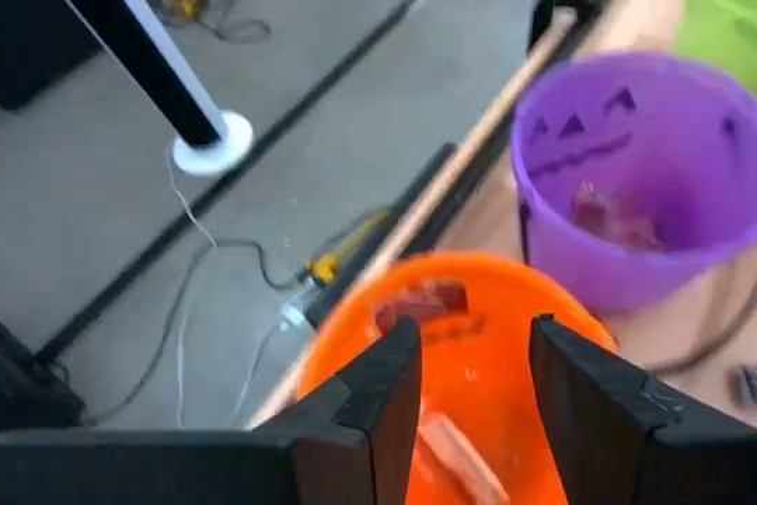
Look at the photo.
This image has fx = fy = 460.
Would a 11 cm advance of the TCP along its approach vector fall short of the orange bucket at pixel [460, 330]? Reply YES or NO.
YES
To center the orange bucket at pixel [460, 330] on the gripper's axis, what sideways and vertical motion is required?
right 0.7 cm / down 10.5 cm
